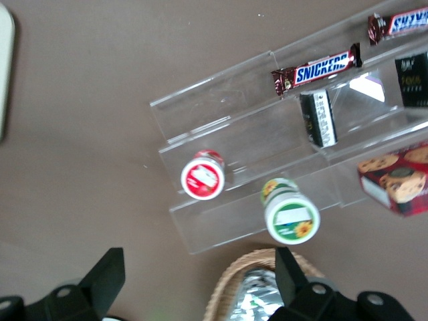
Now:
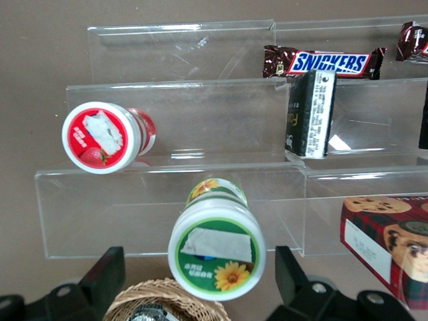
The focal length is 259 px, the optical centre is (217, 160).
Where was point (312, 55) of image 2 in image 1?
[307, 67]
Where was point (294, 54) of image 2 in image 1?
[294, 70]
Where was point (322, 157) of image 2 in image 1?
[334, 143]
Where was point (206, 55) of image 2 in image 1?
[231, 90]
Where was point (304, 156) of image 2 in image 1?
[323, 146]
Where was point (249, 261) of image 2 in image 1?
[310, 219]
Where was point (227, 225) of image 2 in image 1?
[292, 206]
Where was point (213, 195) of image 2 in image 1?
[278, 192]
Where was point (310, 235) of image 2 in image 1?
[343, 193]
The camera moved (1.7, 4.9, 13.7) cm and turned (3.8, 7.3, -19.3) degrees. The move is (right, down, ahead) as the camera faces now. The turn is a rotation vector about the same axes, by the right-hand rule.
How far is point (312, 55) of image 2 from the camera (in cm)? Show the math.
Same point in image 1: (307, 67)
Lens distortion: small
Without the rotation = (307, 67) rotated by (-3.8, -7.3, 19.3) degrees = (292, 116)
Disparity in y = 116 - 55 = 61 px
Pixels from centre = 116 - 160 = -44 px
Depth = (focal length · move down - pixels from centre · move ahead) / disparity = (259 · 4.9 - (-44) · 13.7) / 61 = (1269.1 - (-602.8)) / 61 = 1871.9 / 61 = 30.7 cm
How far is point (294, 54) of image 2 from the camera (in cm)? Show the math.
Same point in image 1: (294, 70)
Lens distortion: small
Without the rotation = (294, 70) rotated by (-3.8, -7.3, 19.3) degrees = (280, 115)
Disparity in y = 115 - 54 = 61 px
Pixels from centre = 115 - 160 = -45 px
Depth = (focal length · move down - pixels from centre · move ahead) / disparity = (259 · 4.9 - (-45) · 13.7) / 61 = (1269.1 - (-616.5)) / 61 = 1885.6 / 61 = 30.9 cm
